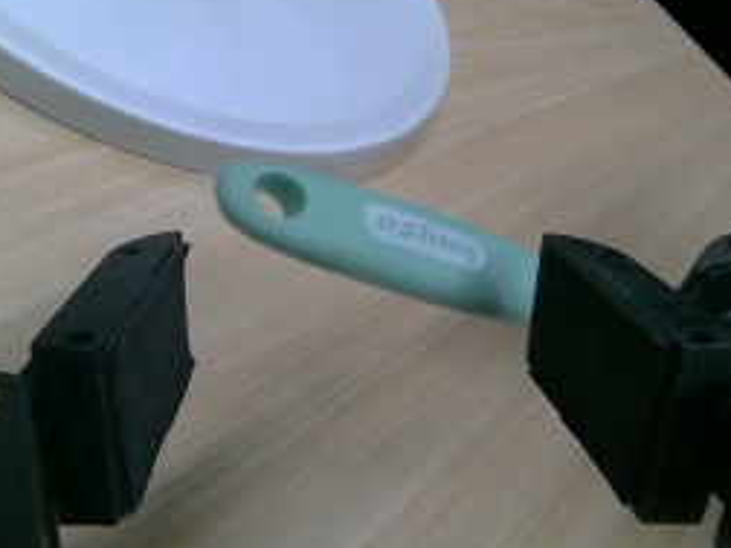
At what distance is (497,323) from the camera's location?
202 mm

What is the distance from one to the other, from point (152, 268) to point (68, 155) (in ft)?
0.274

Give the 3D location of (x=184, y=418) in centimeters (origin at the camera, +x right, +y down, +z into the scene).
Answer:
(-3.9, 3.1, 13.4)

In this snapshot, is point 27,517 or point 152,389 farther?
point 152,389

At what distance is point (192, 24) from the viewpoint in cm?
18.7

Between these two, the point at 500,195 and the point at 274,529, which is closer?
the point at 274,529

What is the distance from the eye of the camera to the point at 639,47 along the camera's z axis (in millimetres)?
411

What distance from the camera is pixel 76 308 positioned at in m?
0.077

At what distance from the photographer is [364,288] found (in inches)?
7.12

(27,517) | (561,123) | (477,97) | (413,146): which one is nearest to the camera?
(27,517)

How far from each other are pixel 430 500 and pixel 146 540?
6.9cm

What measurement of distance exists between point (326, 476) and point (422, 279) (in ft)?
0.187

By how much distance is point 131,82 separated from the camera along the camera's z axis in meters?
0.161

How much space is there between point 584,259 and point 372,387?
82 millimetres

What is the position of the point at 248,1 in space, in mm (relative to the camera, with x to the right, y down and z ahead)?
(-39, -90, 207)

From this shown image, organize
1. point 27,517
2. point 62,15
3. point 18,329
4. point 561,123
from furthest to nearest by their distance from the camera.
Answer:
point 561,123, point 62,15, point 18,329, point 27,517

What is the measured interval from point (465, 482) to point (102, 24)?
15.6 centimetres

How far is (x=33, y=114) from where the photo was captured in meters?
0.154

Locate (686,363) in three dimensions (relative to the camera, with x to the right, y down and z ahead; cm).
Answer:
(3.5, 1.0, 7.2)

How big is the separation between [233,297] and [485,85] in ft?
0.578

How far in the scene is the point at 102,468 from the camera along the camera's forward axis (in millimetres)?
74

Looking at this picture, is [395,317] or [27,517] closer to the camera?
[27,517]

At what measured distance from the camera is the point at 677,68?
0.430 metres
